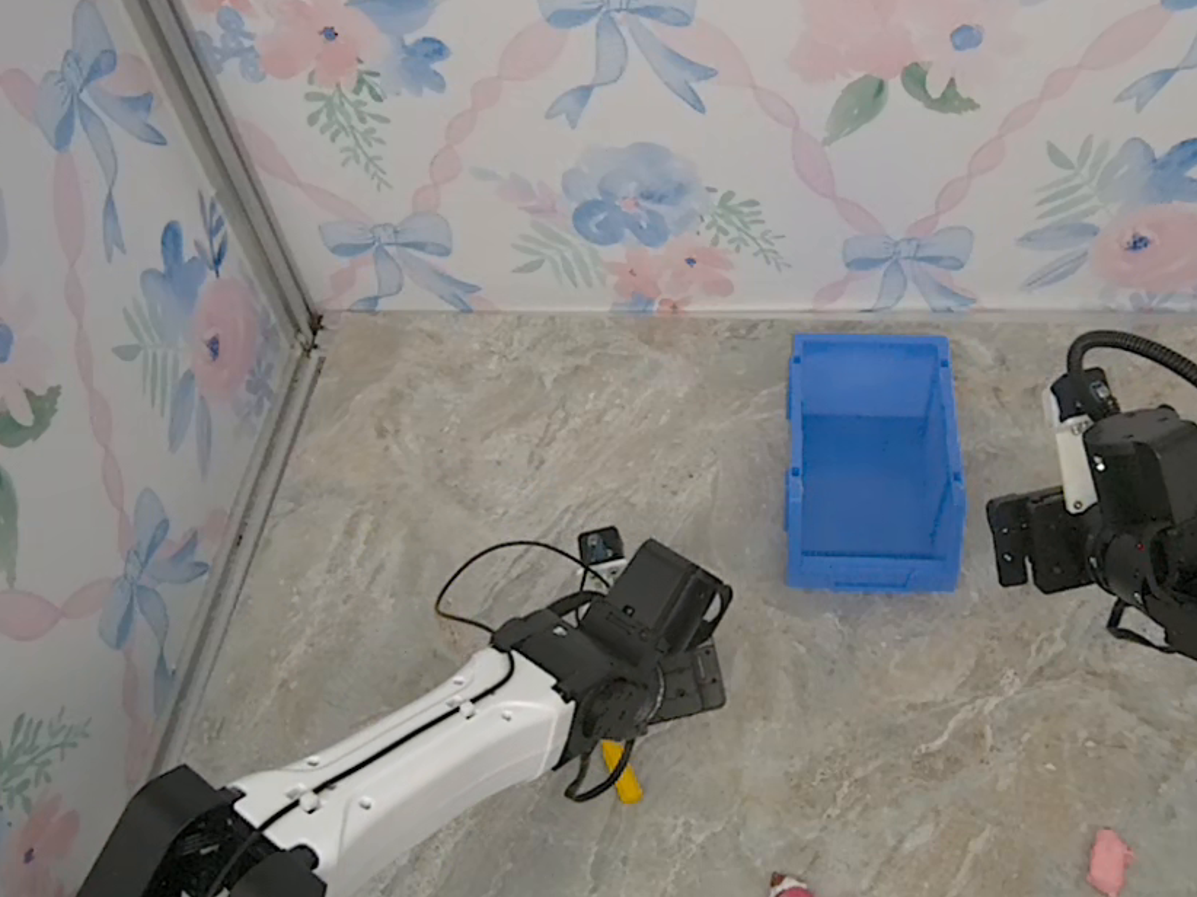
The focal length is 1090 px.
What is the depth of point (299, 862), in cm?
44.5
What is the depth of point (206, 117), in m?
1.022
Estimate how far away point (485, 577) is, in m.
1.021
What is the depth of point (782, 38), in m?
1.004
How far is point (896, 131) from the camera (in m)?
1.072
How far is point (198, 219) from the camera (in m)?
1.064
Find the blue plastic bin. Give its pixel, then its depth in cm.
(854, 402), 111.2 cm
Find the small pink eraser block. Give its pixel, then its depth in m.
(1110, 859), 0.837 m
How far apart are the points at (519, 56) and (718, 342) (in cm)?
36.2
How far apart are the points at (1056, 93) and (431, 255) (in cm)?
67.8
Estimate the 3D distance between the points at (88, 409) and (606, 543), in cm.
44.3
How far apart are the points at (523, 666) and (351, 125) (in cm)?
69.3
